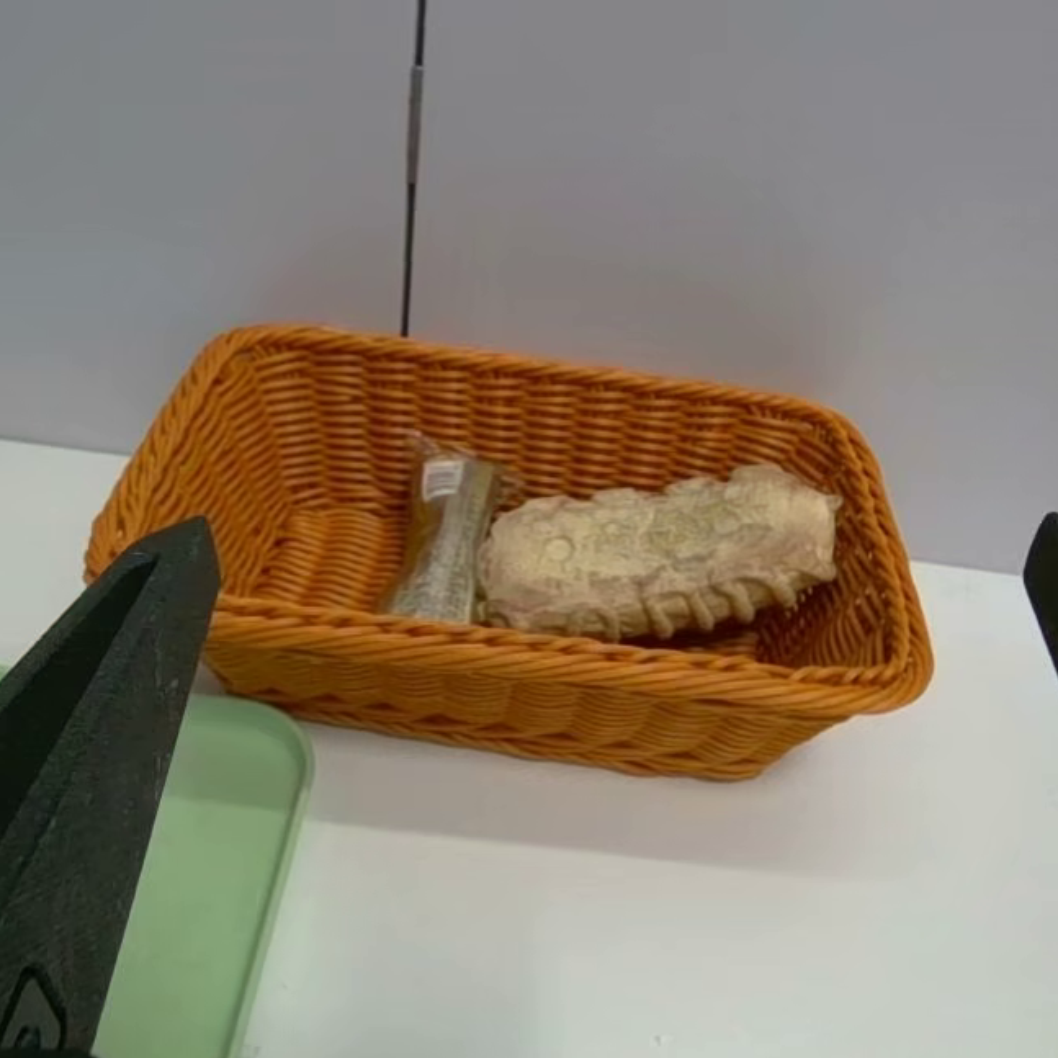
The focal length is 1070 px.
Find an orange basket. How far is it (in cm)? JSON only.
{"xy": [520, 687], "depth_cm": 37.4}
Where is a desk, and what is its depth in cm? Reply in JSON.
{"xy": [715, 980], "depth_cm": 36.5}
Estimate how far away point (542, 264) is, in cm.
46.2
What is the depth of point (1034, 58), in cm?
39.6
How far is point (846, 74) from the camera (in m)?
0.404
